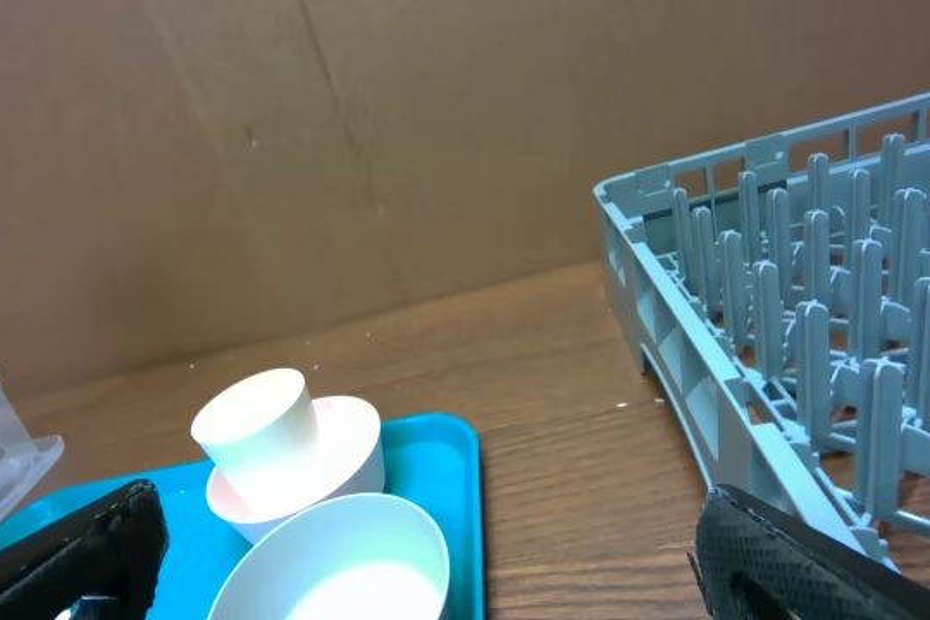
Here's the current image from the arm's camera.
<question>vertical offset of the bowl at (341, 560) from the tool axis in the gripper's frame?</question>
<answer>18.8 cm down</answer>
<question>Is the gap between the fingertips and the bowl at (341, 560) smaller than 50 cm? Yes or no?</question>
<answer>yes</answer>
